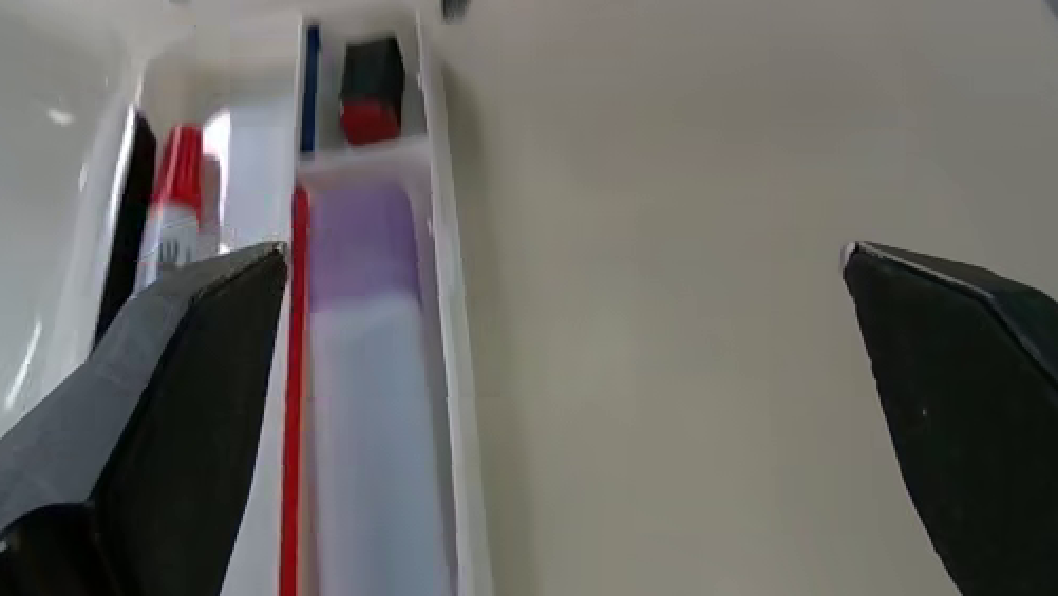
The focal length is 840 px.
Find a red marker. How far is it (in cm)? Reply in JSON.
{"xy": [169, 248], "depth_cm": 21.7}
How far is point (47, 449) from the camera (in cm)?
6.2
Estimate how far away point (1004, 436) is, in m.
0.07
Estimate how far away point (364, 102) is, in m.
0.23
